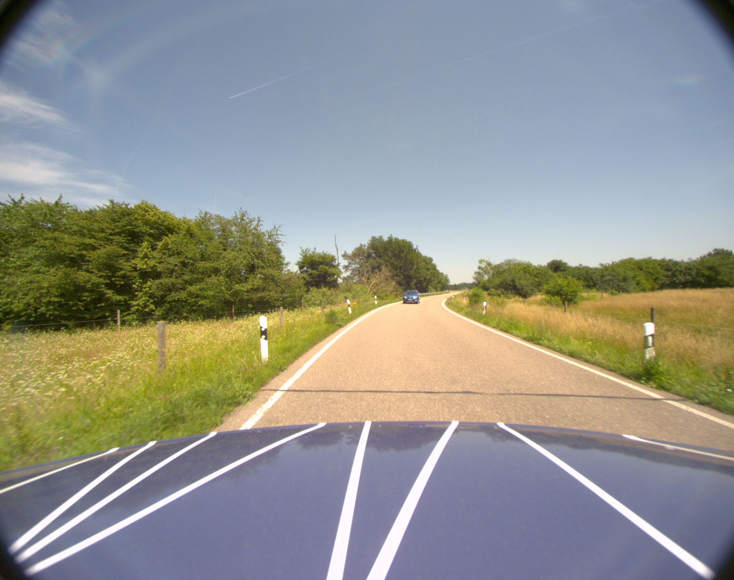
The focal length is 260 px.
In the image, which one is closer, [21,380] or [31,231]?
[21,380]

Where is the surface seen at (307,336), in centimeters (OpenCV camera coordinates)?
(-207, 146, 873)

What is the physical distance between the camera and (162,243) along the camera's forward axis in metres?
19.0

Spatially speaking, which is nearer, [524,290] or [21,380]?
[21,380]

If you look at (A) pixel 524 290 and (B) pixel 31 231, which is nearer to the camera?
(B) pixel 31 231

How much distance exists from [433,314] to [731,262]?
84.7m

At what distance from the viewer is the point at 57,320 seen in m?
16.9

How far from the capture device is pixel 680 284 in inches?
2315

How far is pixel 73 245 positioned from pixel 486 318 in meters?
26.4

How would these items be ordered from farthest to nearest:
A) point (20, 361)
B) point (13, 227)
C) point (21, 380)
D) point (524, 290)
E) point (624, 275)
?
point (624, 275) > point (524, 290) > point (13, 227) > point (20, 361) > point (21, 380)

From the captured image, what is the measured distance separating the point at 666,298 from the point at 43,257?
48.6 meters

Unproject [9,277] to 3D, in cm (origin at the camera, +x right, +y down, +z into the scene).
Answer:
(-2209, -91, 1587)

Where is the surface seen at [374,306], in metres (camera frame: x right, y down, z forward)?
(0.45, 1.06, 20.15)

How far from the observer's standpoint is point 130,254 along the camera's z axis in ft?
62.6

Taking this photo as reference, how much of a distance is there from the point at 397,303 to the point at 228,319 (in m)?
15.0

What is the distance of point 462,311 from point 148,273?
2321cm

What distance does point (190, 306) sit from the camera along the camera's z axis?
69.3 ft

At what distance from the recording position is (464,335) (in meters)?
8.80

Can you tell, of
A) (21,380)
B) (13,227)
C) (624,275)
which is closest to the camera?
(21,380)

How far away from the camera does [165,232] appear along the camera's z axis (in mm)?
20527

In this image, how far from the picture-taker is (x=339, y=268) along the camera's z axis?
33618 mm

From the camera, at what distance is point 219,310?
72.2 feet

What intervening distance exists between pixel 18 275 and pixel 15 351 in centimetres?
1006
